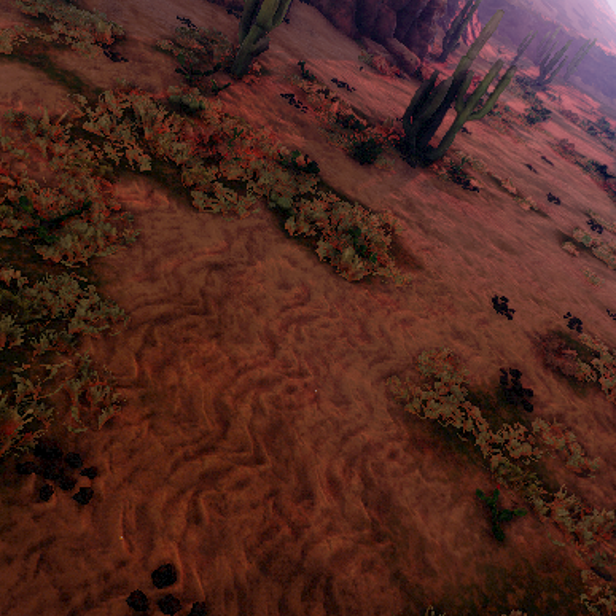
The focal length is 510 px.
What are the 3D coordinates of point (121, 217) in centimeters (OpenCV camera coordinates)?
(-246, -120, 660)

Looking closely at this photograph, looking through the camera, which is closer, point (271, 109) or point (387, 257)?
point (387, 257)

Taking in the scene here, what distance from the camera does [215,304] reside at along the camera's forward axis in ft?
21.0

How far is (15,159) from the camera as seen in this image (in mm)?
6582

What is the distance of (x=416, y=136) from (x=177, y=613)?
532 inches

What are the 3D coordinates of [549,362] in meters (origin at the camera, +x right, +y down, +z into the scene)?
(4.24, 0.94, 9.12)

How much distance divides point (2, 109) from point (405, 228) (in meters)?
7.37

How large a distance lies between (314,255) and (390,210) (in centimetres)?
309

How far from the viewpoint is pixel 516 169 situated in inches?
717

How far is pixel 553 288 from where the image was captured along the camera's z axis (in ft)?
39.1

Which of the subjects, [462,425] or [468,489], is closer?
[468,489]

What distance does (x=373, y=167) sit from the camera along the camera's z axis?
12.2m

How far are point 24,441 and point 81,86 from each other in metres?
6.56

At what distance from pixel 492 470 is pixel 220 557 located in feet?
12.5

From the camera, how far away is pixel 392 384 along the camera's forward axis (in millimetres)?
6869

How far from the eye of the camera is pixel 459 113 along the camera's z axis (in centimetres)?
1337

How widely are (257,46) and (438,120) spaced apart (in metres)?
5.26

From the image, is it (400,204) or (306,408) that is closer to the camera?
(306,408)

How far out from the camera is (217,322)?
619 centimetres

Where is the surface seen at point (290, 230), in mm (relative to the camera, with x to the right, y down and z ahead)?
(-299, -1299, 8365)

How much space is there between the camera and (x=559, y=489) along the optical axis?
22.6 ft

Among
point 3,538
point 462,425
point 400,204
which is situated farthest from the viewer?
point 400,204

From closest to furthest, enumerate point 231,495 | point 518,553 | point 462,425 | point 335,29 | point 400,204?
point 231,495 < point 518,553 < point 462,425 < point 400,204 < point 335,29
